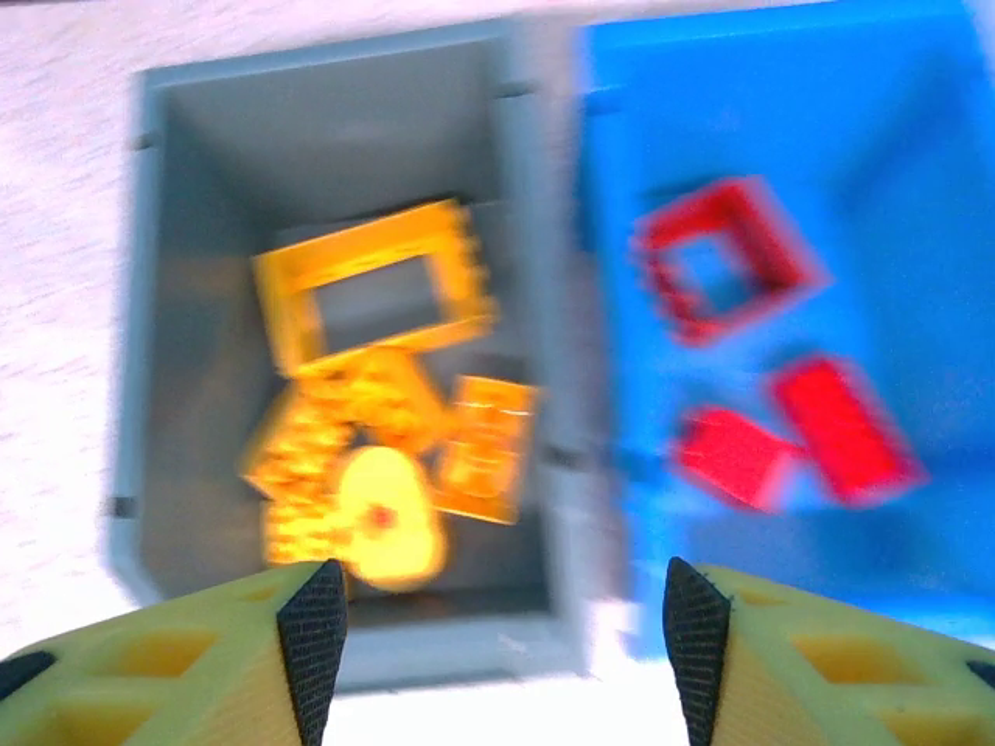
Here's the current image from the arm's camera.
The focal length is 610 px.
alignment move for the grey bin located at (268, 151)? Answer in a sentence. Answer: In the wrist camera view, aligning the jaws with the grey bin located at (268, 151) takes a move of 10.9cm left and 3.8cm up.
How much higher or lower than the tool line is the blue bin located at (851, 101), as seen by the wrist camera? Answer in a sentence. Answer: In the tool frame, the up-or-down offset from the tool line to the blue bin located at (851, 101) is 5.9cm up.
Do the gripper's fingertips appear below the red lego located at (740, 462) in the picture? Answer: Yes.
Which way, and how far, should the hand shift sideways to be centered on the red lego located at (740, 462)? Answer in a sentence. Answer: The lateral move that lines the hand up with the red lego located at (740, 462) is 10.0cm right.
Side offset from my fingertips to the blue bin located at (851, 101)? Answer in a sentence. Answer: The lateral move that lines the hand up with the blue bin located at (851, 101) is 14.9cm right.
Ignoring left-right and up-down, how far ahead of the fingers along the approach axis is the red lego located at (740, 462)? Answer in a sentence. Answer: Projected onto the approach axis, the distance from the fingertips to the red lego located at (740, 462) comes to 14.7cm.
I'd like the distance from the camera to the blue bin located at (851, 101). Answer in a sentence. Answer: The blue bin located at (851, 101) is at a depth of 26.2cm.
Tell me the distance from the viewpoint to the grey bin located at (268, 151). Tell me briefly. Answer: The grey bin located at (268, 151) sits 27.2cm from the camera.
